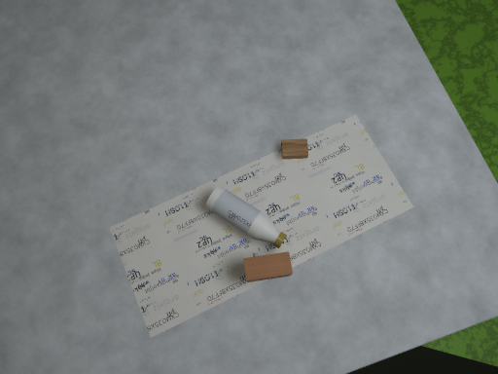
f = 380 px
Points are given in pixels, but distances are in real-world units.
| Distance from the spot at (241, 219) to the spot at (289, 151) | 18 centimeters |
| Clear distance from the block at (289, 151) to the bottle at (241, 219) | 12 centimeters |
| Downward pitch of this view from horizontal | 73 deg |
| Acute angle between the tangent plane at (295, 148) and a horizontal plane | 0 deg |
